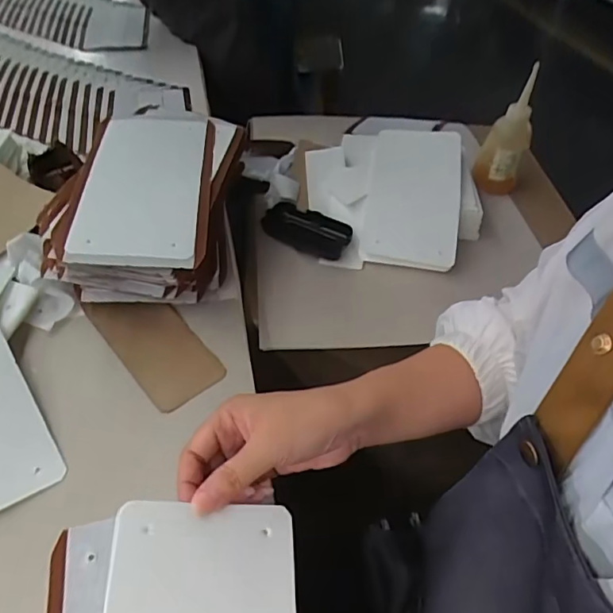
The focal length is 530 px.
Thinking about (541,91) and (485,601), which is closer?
(485,601)

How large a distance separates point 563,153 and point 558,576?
0.736 meters

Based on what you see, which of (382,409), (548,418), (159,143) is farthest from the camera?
(159,143)

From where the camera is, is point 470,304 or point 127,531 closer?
point 127,531

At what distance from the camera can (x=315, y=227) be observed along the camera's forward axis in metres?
0.655

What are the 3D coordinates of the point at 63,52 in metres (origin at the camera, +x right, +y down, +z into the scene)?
(-0.439, -0.460, 0.957)

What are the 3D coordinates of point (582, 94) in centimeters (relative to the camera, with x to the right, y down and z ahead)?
(41.5, -32.0, 79.5)

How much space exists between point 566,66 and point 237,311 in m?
0.595

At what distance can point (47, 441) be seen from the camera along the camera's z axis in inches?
16.86

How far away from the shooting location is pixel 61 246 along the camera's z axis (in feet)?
1.496

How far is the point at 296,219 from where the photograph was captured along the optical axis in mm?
661

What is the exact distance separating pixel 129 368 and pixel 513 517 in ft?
1.127

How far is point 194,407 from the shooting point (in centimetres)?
46.8

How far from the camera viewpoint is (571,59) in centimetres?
75.8

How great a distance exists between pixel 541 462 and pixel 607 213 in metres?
0.135

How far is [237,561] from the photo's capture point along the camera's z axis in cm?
32.5

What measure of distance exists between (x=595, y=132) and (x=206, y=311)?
708mm

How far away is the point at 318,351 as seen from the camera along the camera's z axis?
0.548 meters

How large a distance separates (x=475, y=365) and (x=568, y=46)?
592 millimetres

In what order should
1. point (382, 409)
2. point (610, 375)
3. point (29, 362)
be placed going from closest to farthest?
point (610, 375) → point (382, 409) → point (29, 362)

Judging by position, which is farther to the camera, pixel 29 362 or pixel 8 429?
pixel 29 362

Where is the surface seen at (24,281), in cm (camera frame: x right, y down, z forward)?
(-27.5, -2.4, 51.5)

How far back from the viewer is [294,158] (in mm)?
778
